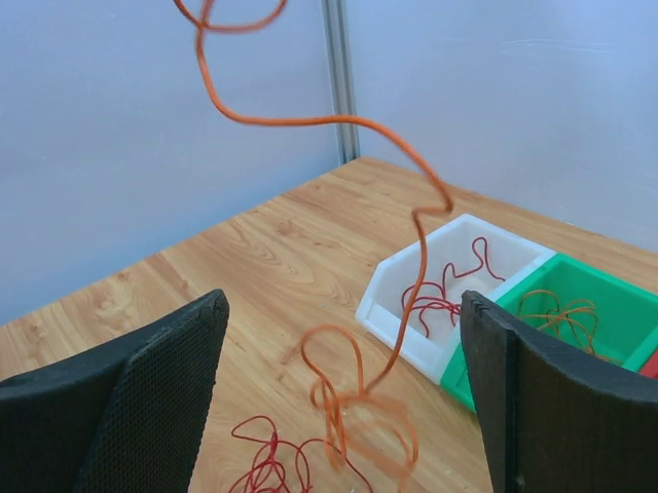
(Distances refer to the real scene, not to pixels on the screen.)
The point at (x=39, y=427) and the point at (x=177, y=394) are 0.05 m apart.
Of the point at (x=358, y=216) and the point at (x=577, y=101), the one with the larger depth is the point at (x=358, y=216).
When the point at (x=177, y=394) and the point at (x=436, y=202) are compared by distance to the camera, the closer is the point at (x=177, y=394).
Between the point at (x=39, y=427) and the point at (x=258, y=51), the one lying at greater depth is the point at (x=258, y=51).
